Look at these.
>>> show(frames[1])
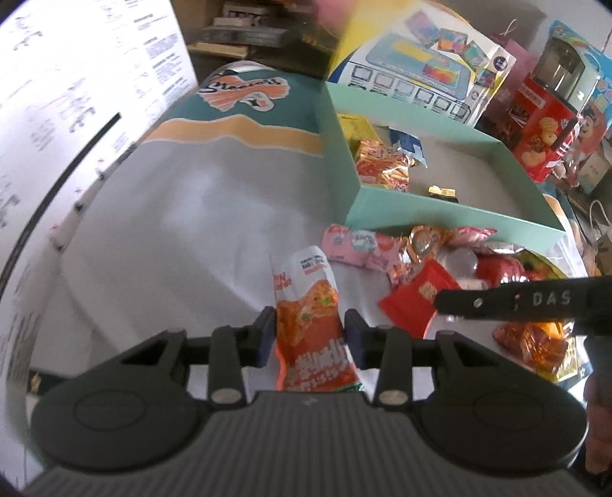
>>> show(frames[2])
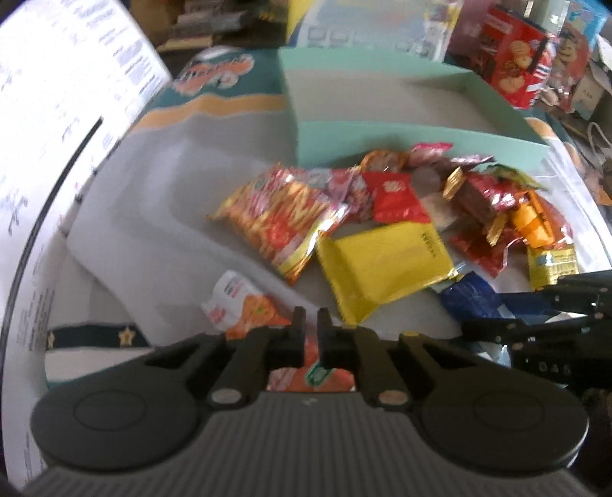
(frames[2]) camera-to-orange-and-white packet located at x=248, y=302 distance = 20.0 centimeters
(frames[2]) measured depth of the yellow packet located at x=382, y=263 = 21.6 centimeters
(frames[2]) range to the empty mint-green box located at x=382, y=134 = 27.0 centimeters
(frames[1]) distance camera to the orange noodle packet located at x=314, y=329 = 13.5 centimeters
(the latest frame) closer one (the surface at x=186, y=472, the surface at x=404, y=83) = the surface at x=186, y=472
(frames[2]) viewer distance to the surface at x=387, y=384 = 6.4 centimeters
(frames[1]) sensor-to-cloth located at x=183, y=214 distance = 24.0 centimeters
